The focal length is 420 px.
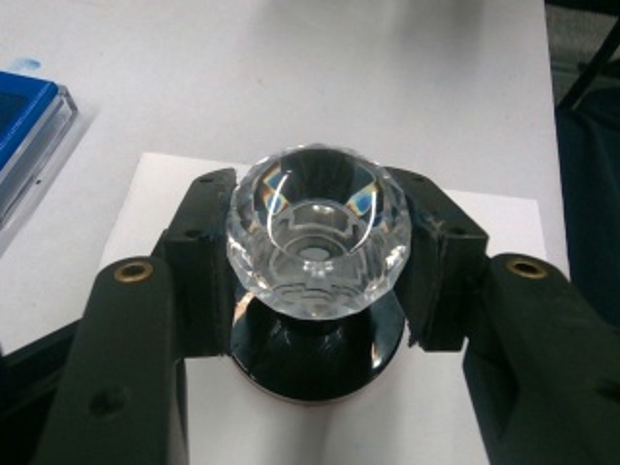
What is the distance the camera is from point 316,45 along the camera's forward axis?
0.638 feet

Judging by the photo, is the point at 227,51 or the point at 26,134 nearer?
the point at 26,134

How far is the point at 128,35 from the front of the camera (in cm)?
19.0

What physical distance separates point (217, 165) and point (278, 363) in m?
0.08

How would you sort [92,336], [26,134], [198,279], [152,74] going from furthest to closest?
[152,74] > [26,134] > [198,279] > [92,336]

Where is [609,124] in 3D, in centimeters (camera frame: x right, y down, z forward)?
(19.1, -6.9, 27.7)

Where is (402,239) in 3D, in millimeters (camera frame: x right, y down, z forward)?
(18, 1, 86)

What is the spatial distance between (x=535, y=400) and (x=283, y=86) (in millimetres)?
155

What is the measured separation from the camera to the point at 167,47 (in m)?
0.19

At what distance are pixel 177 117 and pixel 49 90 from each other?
4.7 centimetres

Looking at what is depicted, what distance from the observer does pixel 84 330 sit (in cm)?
6.1

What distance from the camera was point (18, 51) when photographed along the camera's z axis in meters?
0.18

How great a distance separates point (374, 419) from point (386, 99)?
4.97 inches

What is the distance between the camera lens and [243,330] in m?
0.10

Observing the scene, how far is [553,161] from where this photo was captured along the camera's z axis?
0.17 meters

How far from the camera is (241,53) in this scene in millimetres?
189

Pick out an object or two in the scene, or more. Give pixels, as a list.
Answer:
- clear faceted knob [318,229]

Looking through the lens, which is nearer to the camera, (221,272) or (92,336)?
(92,336)
